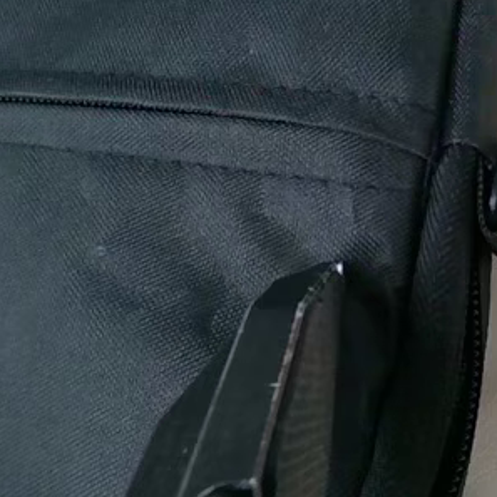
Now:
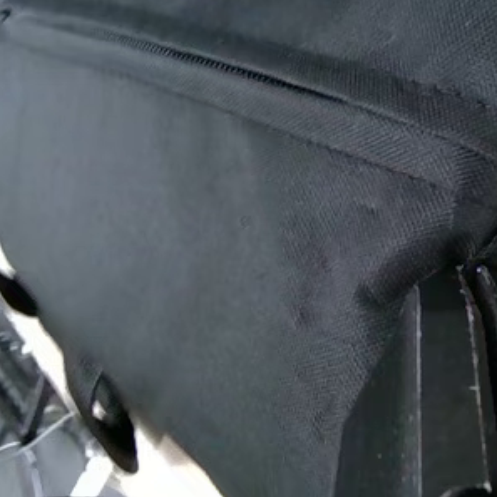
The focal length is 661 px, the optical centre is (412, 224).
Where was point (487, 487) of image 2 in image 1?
on the gripper
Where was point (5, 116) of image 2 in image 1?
out of view
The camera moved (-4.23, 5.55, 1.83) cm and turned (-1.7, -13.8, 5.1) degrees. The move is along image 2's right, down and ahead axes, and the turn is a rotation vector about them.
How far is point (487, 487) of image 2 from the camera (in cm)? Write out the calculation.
Match in image 1: it moves with the camera, so can't triangulate
Depth ≈ 5.7 cm
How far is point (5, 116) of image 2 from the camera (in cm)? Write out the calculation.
Match in image 1: out of view, so can't triangulate
Depth ≈ 24.5 cm
